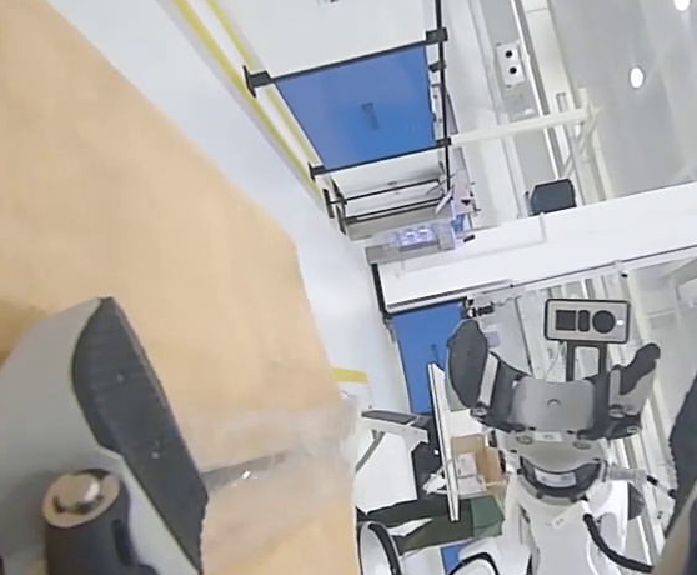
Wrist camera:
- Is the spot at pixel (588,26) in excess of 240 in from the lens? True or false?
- true
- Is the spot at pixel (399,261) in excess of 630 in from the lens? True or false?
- false
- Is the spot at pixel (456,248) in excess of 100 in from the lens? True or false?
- true
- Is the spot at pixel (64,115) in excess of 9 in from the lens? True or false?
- false
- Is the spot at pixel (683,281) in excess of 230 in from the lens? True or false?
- true
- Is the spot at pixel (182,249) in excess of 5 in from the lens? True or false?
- true
